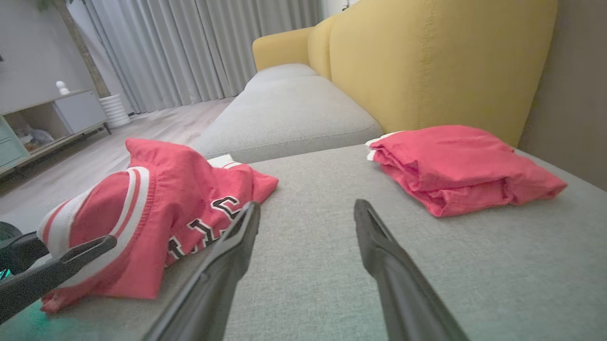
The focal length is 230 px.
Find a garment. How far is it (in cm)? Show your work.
Pixel: (165, 204)
Opposite edges: (102, 180), (174, 261)
Span in the image = sqrt((174 - 102)**2 + (261 - 180)**2) = 108 px
Physical span ~ 9.1 cm
Depth = focal length * physical span / span in the image = 230 * 9.1 / 108 = 19.4 cm
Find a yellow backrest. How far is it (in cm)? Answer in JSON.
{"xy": [437, 59], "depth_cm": 47.1}
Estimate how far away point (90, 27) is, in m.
2.856
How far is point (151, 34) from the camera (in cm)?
300.4
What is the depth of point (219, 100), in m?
3.370
